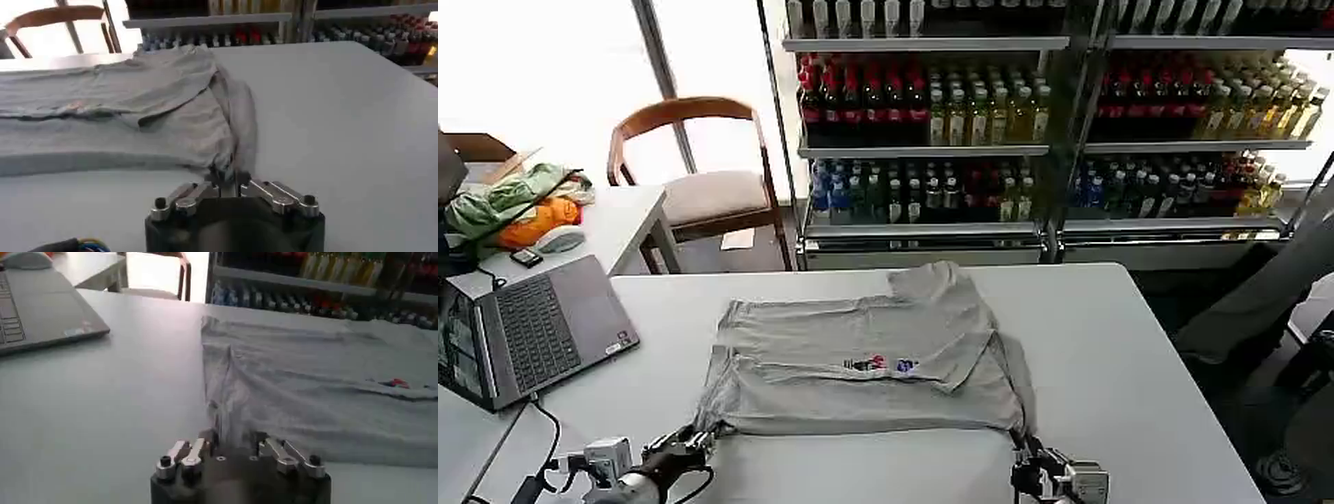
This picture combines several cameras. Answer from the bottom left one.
Of the shirt at [321, 390] and the spot at [98, 322], the one farther from the camera is the spot at [98, 322].
Comparing how far the spot at [376, 460] and the spot at [301, 263] are from the camera, the farther is the spot at [301, 263].
From the camera's viewpoint, the closer of the spot at [55, 280] and the spot at [25, 400] is the spot at [25, 400].
In this image, the depth of the spot at [422, 319] is roughly 134 cm.
The estimated distance from the spot at [98, 322] to the shirt at [321, 390] is 36 cm.
